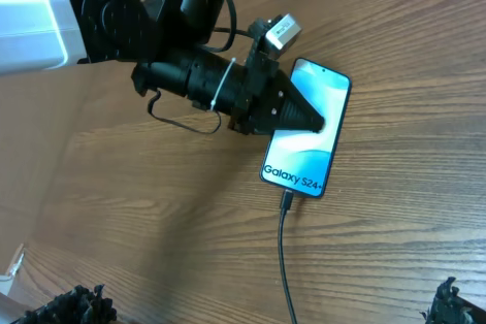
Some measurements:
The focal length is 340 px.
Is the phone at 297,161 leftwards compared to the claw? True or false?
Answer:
False.
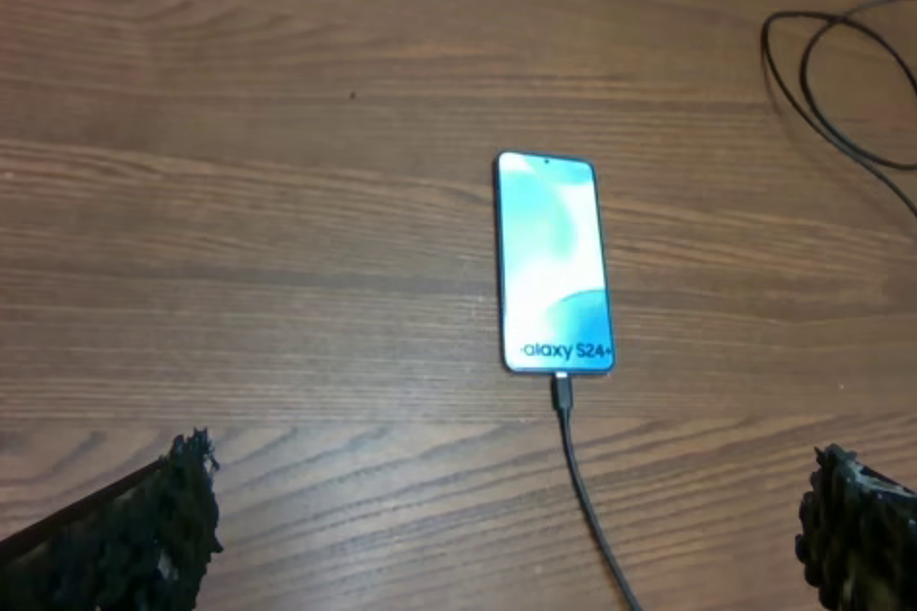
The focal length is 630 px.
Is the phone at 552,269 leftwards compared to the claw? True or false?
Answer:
False.
